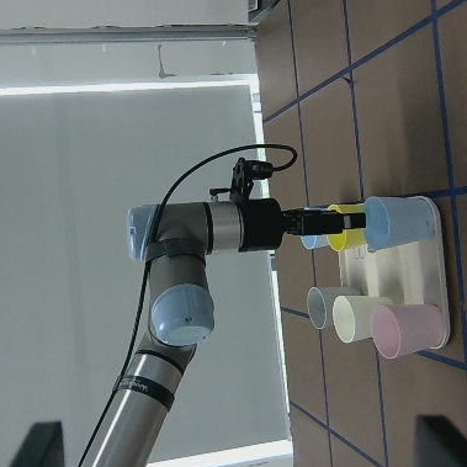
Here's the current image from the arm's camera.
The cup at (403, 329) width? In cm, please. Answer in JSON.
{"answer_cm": 6.4}
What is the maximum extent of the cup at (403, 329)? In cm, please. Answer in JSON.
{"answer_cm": 10.0}
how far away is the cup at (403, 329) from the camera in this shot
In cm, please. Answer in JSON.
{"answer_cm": 78.0}
